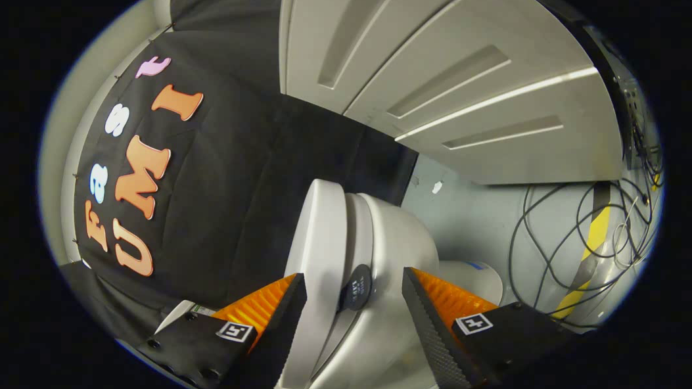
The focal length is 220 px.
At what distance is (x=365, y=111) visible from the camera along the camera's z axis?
0.352 metres

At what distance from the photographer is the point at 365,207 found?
28.0cm

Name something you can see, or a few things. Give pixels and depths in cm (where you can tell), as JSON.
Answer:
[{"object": "grey floor", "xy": [483, 213], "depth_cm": 53.7}, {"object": "small white square tag", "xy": [234, 330]}, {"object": "smooth white toilet lid", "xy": [317, 239], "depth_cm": 20.7}, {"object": "black cloth wall", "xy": [233, 206], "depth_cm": 87.5}, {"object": "small round black sticker", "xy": [356, 287], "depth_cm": 18.4}, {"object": "white shiny toilet", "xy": [384, 246], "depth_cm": 23.1}]

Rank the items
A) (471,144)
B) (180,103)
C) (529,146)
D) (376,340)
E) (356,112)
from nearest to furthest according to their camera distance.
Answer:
(376,340), (529,146), (471,144), (356,112), (180,103)

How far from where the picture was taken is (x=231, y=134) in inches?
33.87

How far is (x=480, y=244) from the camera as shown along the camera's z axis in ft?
1.662

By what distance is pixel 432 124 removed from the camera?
303 mm

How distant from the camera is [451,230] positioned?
2.092 feet

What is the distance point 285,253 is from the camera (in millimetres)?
949

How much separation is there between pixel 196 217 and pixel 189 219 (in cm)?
4.5

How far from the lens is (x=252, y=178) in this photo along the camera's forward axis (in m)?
0.894

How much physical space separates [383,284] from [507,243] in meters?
0.434

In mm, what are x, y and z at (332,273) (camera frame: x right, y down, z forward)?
(-13, 87, 194)

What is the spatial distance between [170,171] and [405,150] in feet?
3.933

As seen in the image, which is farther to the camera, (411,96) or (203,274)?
(203,274)

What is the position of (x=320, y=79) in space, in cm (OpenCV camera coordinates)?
(-4.1, -20.2, 28.5)

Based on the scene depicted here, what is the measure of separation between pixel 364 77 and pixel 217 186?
2.849ft

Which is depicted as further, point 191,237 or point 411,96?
point 191,237
